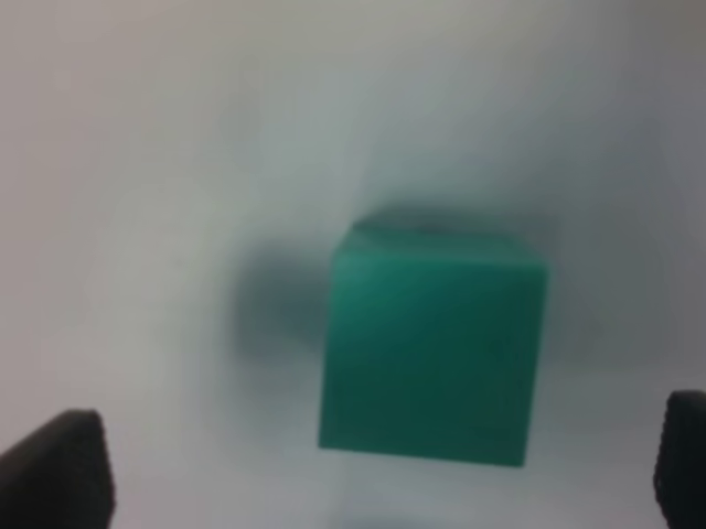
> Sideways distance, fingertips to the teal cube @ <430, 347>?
right by 1.1 centimeters
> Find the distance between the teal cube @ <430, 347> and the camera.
12.2 centimeters
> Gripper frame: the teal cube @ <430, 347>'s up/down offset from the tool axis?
up by 1.3 centimeters
